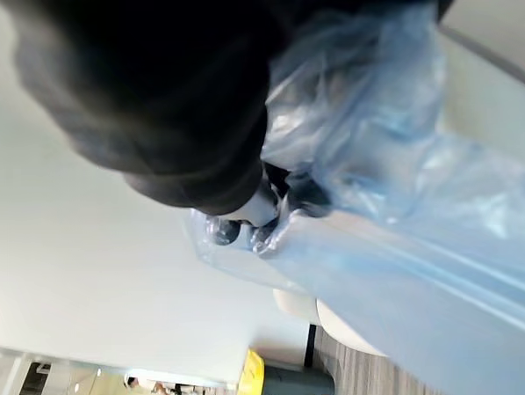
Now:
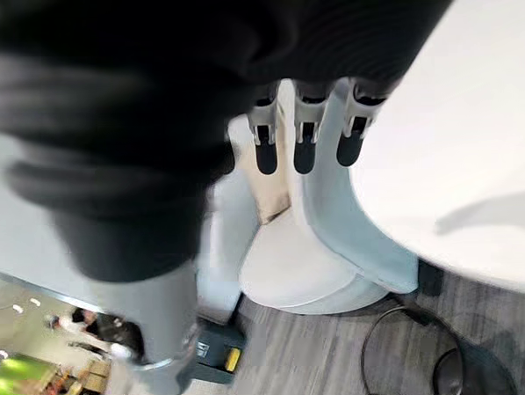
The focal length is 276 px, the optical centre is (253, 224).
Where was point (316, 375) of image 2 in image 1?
out of view
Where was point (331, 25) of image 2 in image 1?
on the gripper
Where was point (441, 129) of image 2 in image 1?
out of view
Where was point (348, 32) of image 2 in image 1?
on the gripper
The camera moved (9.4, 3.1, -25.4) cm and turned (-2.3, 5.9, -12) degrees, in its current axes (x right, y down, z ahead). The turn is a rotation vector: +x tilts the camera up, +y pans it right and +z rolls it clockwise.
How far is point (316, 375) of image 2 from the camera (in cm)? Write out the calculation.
Match in image 1: out of view, so can't triangulate
Depth ≈ 95.7 cm
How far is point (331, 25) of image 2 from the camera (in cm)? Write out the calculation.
Match in image 1: it moves with the camera, so can't triangulate
Depth ≈ 6.3 cm
